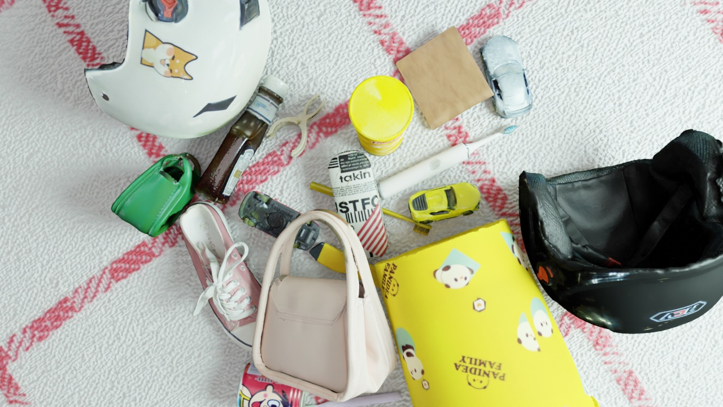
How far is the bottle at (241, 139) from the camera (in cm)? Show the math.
Edge pixels: (278, 78), (207, 201)
Physical size parallel to the image plane ~ 20.2 cm
Size in the image = sqrt((278 - 207)**2 + (201 - 78)**2) = 142 px
Focal length ~ 520 px
Depth = focal length * physical size / size in the image = 520 * 20.2 / 142 = 74.0 cm
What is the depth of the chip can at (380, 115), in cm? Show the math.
Edge pixels: (380, 75), (380, 155)
Physical size parallel to the image plane ~ 10.3 cm
Size in the image = 155 - 75 = 80 px
Depth = focal length * physical size / size in the image = 520 * 10.3 / 80 = 67.0 cm
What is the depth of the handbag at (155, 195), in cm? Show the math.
Edge pixels: (194, 157), (131, 224)
Physical size parallel to the image plane ~ 12.8 cm
Size in the image = sqrt((194 - 131)**2 + (224 - 157)**2) = 92 px
Depth = focal length * physical size / size in the image = 520 * 12.8 / 92 = 72.3 cm
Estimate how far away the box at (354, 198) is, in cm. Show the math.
Edge pixels: (346, 151), (371, 258)
Physical size parallel to the image plane ~ 15.7 cm
Size in the image = sqrt((371 - 346)**2 + (258 - 151)**2) = 110 px
Depth = focal length * physical size / size in the image = 520 * 15.7 / 110 = 74.2 cm
